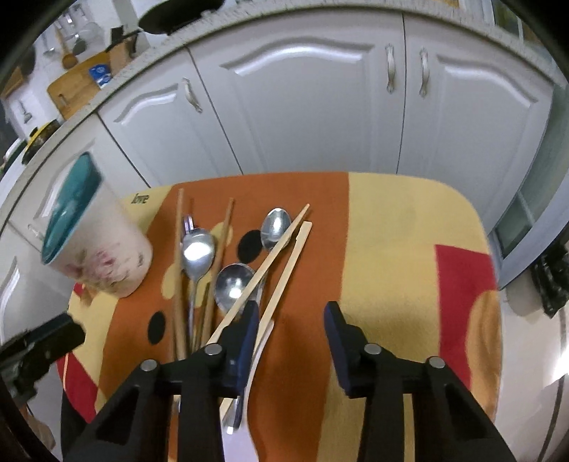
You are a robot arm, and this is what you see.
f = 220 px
In the depth comparison of point x=361, y=122 and point x=367, y=352, the closer one is point x=367, y=352.
In the depth comparison of point x=395, y=370 and point x=280, y=221, the closer one is point x=395, y=370.
In the depth comparison of point x=397, y=152 and point x=265, y=271, the closer one is point x=265, y=271.
From the look of it, point x=300, y=258 is 19.0 centimeters from the camera.
From point x=397, y=152 to point x=395, y=370 it is 53.3 centimeters.
